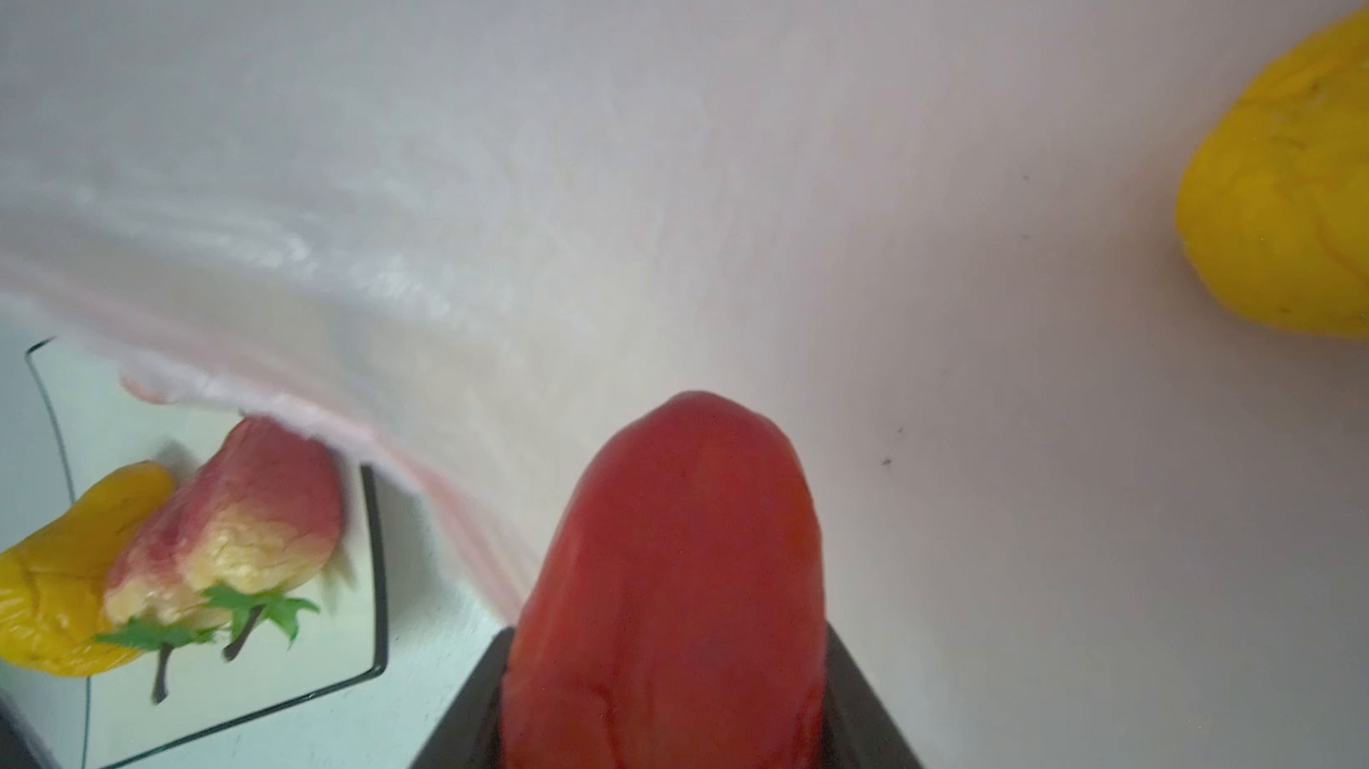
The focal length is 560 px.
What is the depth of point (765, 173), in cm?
17.8
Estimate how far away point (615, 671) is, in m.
0.07
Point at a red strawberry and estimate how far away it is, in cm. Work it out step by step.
Pixel: (672, 580)
Opposite edges: (526, 605), (824, 605)
Size in pixels = 824 - 526 = 298 px
Physical size ≈ 4.0 cm
Depth = focal length * physical size / size in pixels = 560 * 4.0 / 298 = 7.5 cm
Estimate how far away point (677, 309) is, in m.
0.19
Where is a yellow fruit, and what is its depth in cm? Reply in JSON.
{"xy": [1291, 193], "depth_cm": 10.8}
